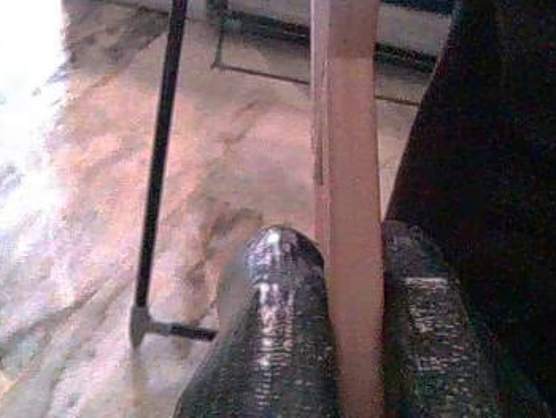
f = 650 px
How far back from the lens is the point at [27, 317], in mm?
About 860 mm.
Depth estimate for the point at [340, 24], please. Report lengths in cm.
Roughly 7.3 cm.
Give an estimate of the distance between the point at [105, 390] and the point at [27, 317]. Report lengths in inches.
It comes to 5.9 in.
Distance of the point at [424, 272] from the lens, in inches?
It's roughly 2.8 in from the lens.
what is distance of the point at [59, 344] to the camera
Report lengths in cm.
Approximately 84.3 cm.
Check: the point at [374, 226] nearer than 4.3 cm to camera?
No
